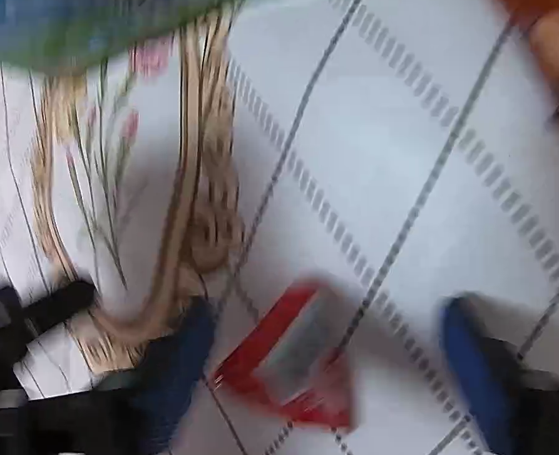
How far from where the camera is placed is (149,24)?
20.6 cm

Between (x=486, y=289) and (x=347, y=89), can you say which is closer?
(x=486, y=289)

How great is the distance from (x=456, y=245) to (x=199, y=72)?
0.148 meters

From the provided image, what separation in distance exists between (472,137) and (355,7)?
0.240 ft

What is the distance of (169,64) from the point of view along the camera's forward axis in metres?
0.197

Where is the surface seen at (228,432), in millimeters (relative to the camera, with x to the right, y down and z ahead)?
(-30, 111, 188)

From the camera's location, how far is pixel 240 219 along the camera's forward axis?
0.175m

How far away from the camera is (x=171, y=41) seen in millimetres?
198

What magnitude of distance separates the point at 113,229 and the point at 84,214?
0.037 meters

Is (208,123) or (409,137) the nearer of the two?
(409,137)

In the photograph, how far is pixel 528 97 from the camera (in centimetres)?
10.6

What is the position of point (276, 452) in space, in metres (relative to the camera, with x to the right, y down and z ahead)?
(-0.005, 0.114, 0.173)

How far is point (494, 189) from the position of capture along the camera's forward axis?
115 millimetres

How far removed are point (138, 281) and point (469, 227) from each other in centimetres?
17.6

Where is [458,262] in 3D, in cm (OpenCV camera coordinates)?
(6.2, 1.3, 12.4)

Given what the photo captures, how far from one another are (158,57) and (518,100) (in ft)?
0.617

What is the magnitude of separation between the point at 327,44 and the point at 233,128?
58mm

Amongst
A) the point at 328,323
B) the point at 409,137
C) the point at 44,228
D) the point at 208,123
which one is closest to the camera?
the point at 409,137

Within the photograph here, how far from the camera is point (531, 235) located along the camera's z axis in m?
0.109

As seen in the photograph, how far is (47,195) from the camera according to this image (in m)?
0.267

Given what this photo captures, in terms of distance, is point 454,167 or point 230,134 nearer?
point 454,167

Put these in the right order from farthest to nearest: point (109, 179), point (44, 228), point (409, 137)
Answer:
point (44, 228)
point (109, 179)
point (409, 137)

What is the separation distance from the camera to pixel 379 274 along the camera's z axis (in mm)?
141
